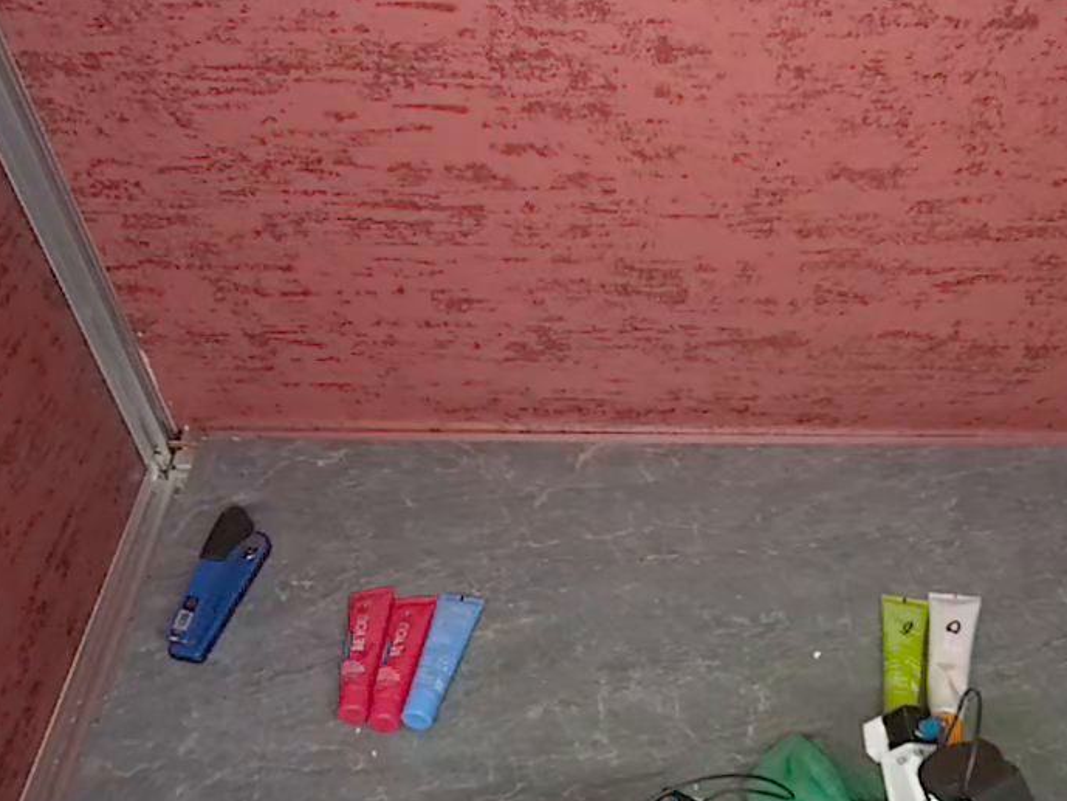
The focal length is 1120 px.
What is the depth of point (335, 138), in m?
0.99
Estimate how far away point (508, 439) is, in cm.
125.1
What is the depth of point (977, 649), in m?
1.06
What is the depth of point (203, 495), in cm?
119.5
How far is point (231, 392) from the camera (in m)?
1.23
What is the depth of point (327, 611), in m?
1.09
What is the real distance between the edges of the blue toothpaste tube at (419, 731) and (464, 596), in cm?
14.7
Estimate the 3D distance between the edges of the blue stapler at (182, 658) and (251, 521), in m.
0.15
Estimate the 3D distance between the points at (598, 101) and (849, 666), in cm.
55.3
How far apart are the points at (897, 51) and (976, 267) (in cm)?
24.5
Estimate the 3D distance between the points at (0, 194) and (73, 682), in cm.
45.6
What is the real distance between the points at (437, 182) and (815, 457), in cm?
48.8
